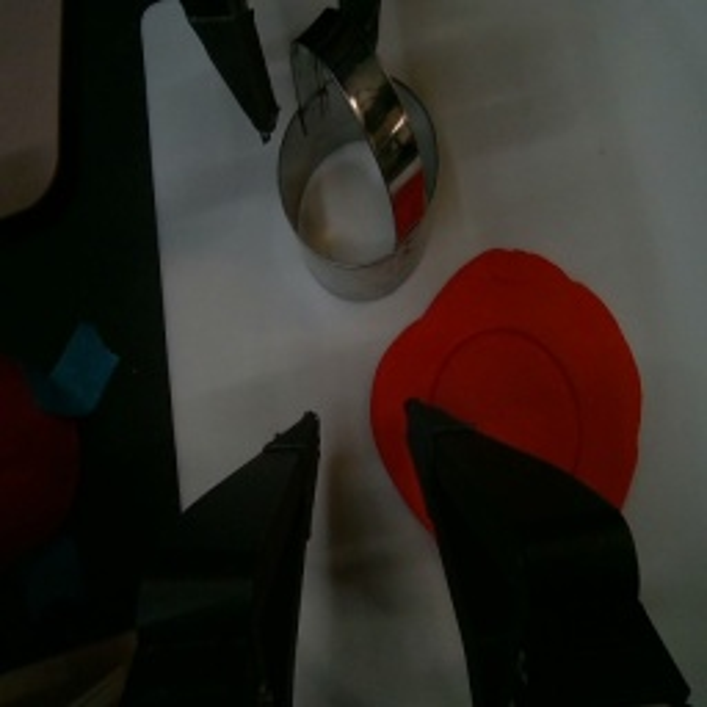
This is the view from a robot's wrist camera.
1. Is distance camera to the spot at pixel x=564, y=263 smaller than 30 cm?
yes
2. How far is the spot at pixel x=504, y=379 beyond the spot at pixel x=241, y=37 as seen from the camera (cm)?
4.1 cm
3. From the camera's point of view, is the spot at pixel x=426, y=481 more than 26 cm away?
no
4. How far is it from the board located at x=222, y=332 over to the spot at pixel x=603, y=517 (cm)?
14.8 cm
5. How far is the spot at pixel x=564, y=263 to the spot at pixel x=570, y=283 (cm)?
0.9 cm
